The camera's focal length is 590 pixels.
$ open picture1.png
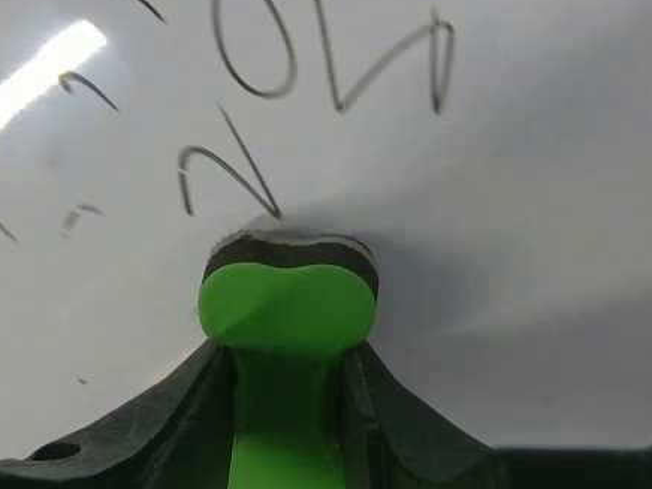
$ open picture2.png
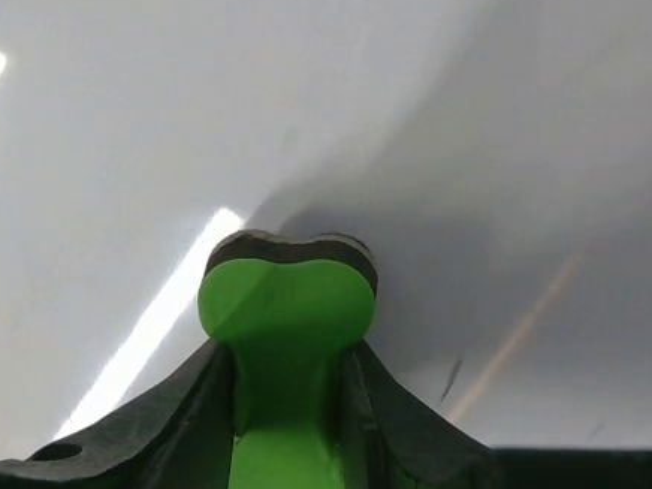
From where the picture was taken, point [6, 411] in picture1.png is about 19 cm away.
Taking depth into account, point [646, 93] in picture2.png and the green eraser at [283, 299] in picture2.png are 8 cm apart.
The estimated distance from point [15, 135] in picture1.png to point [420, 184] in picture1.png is 9 cm.
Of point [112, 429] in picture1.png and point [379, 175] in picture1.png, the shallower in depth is point [112, 429] in picture1.png.
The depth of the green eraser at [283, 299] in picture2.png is 13 cm.
